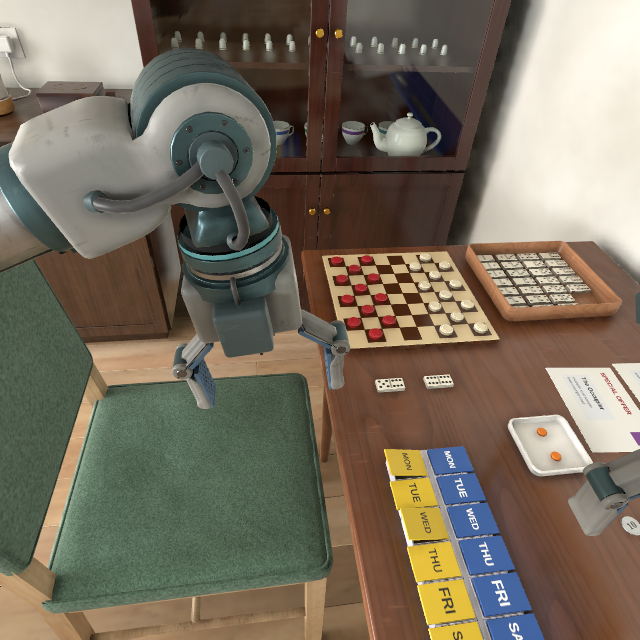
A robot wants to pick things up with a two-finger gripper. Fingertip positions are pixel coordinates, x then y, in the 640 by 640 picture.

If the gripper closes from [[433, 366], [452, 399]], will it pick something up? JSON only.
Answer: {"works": true}

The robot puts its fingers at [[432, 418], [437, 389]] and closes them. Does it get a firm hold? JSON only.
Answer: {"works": false, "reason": "finger_hits_object"}

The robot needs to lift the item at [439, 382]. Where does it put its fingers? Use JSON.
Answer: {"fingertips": [[434, 372], [443, 393]]}

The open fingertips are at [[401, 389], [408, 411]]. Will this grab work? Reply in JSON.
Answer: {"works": false, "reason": "finger_hits_object"}

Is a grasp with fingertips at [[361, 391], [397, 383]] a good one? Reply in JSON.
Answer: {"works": false, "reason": "finger_hits_object"}

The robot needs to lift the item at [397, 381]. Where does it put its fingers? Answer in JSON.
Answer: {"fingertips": [[383, 376], [389, 397]]}

